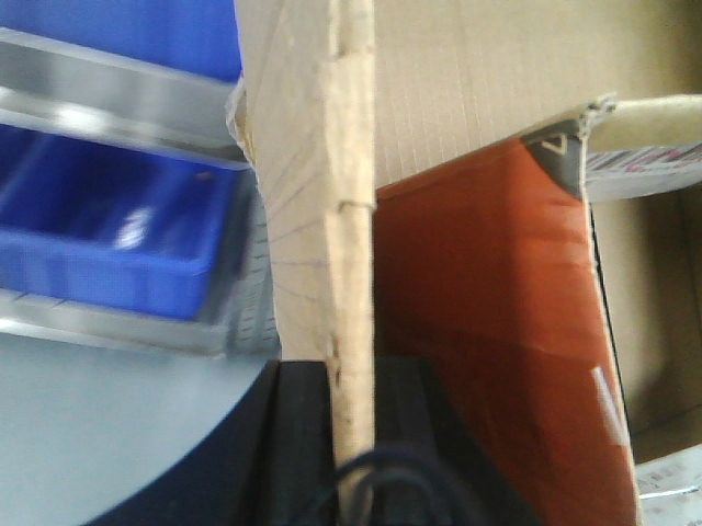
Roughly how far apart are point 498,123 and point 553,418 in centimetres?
19.2

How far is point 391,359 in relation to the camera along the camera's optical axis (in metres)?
0.100

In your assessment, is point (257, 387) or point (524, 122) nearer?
point (257, 387)

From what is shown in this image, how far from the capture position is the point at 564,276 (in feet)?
0.440

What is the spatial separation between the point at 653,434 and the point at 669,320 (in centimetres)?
6.3

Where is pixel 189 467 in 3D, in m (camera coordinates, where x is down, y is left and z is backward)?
(0.032, 0.021, -0.076)

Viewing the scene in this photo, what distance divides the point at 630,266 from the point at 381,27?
0.629 feet

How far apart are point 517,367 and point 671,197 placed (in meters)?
0.218

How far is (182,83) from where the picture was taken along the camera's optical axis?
0.525 meters

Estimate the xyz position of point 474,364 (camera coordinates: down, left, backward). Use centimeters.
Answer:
(4.4, -4.7, -18.9)

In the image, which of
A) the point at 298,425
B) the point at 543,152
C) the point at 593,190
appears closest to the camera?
the point at 298,425

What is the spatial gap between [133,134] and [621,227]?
48.5 centimetres

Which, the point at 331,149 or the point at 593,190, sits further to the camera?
the point at 593,190

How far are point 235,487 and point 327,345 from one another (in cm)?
3.1

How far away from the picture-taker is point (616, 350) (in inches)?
11.73

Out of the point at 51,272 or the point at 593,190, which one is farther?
the point at 51,272

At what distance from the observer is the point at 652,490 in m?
0.238

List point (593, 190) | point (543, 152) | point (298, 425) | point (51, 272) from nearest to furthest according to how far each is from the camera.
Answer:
point (298, 425)
point (543, 152)
point (593, 190)
point (51, 272)

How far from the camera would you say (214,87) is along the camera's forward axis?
0.526 m

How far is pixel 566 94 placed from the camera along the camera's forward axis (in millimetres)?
310

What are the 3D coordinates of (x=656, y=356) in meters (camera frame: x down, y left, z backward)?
(0.065, -0.175, -0.302)

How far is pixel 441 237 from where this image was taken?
19.7 cm

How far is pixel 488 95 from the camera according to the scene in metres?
0.300
